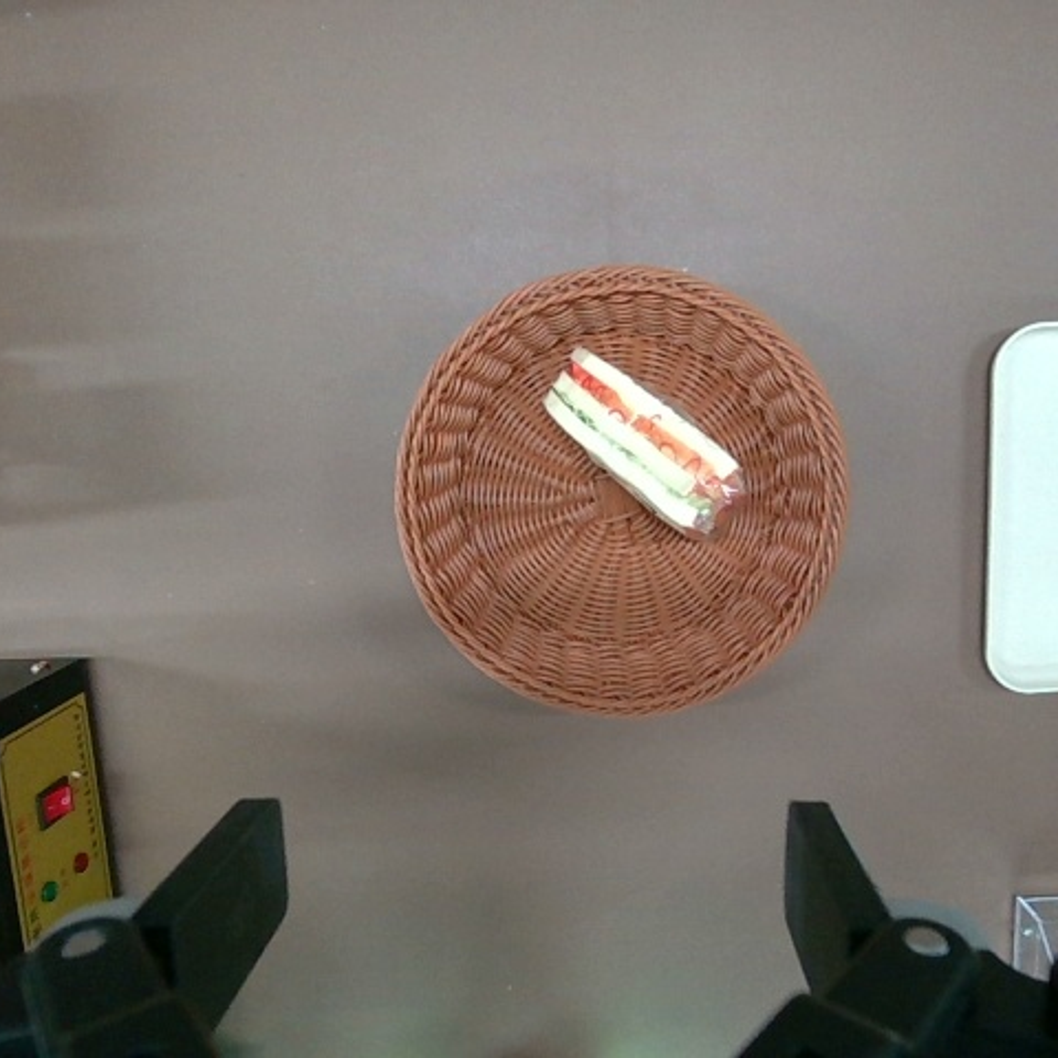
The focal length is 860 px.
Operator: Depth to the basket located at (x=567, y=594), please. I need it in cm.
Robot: 60.9
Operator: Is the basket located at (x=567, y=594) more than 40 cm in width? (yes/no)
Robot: no
